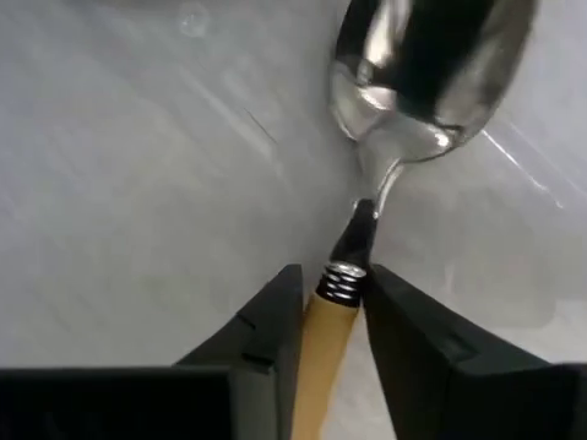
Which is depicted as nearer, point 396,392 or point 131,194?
point 396,392

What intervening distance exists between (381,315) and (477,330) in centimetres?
2.4

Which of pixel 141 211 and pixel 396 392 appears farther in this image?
pixel 141 211

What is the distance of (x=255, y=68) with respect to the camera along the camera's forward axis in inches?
3.97

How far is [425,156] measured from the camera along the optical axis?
0.310ft

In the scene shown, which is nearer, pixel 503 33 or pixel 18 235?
pixel 503 33

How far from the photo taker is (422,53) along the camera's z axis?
8.8 cm

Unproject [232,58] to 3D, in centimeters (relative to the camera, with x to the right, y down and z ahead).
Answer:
(-1.5, -4.1, 10.1)

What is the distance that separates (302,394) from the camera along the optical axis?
0.098 m

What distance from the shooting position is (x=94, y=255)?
0.383 feet

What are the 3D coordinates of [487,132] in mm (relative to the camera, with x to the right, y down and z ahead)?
(48, -22, 97)

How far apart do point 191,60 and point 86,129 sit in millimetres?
35

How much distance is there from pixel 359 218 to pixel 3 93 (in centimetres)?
10.2

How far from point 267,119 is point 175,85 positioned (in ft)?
0.084

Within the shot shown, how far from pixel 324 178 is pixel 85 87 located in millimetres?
68

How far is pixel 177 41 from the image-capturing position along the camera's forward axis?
102 mm

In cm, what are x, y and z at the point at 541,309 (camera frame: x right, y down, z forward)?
(6.6, 2.4, 10.4)

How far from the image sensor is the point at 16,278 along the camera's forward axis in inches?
4.78

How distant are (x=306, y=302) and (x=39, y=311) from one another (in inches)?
3.23

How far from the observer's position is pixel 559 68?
0.092 m

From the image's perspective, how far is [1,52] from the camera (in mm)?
108
